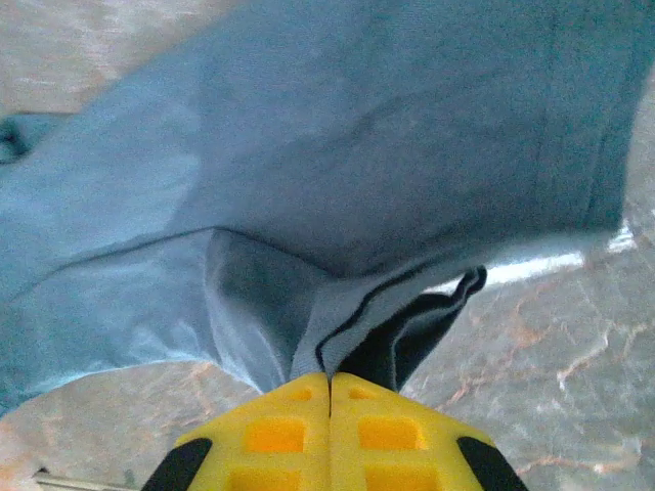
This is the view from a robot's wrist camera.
How far is the surface at 76,403 from me, looking through this camera? I need it in cm.
Answer: approx. 45.6 centimeters
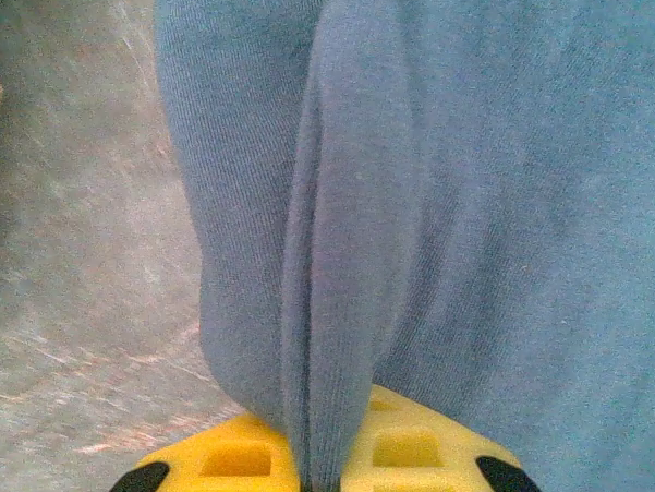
How far is the surface at 43,391 from me, looking through this camera? I need it in cm.
Answer: approx. 17.3 centimeters
